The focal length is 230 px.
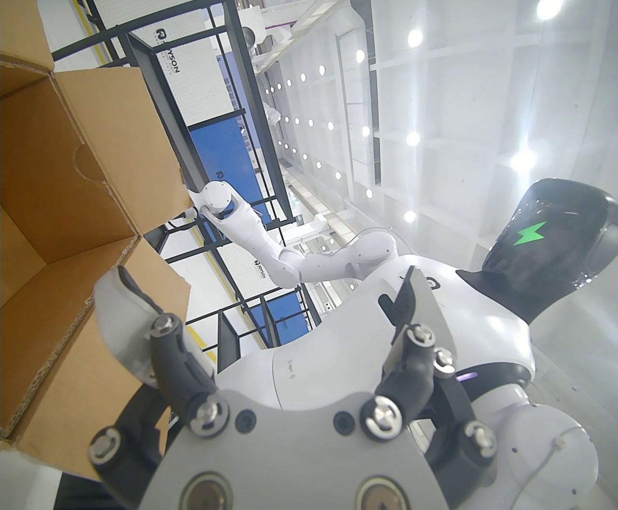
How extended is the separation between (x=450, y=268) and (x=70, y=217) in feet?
2.128

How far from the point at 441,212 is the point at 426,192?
467 mm

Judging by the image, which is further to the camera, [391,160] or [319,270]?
[391,160]

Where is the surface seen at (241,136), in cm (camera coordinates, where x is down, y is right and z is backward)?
(-144.1, -63.4, -269.2)

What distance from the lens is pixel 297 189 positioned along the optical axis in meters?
7.336

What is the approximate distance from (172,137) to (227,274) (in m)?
2.715

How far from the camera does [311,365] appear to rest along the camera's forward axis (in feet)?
1.458

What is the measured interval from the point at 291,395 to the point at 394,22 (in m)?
5.362

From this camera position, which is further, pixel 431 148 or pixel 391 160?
pixel 391 160

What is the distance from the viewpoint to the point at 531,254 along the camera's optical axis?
385 mm

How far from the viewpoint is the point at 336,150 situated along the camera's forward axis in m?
6.110

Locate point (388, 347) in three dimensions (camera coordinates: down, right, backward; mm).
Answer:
(143, 152, -373)

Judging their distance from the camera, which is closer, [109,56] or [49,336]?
[49,336]

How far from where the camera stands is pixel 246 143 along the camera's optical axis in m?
2.826

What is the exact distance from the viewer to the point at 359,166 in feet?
18.550

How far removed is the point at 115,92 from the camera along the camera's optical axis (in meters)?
0.305

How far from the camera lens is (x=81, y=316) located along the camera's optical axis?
204 mm

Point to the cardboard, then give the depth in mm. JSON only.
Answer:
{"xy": [62, 159], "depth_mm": 284}
